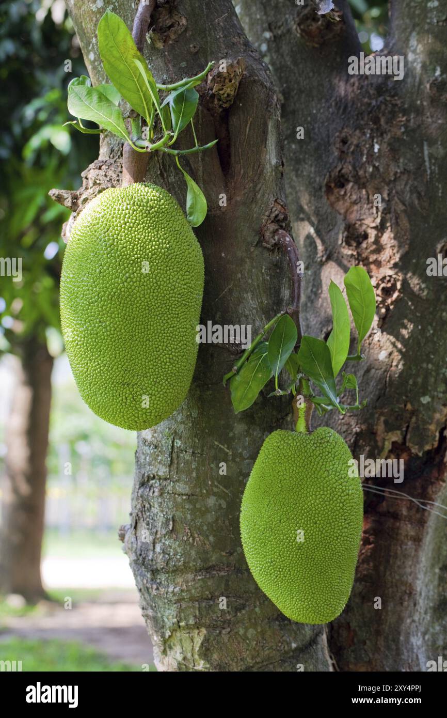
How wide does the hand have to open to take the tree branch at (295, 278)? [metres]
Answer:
0.02 m
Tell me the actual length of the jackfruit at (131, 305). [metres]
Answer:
0.34 m
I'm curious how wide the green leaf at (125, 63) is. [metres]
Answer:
0.06 m
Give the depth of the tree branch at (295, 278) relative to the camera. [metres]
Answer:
1.58 m
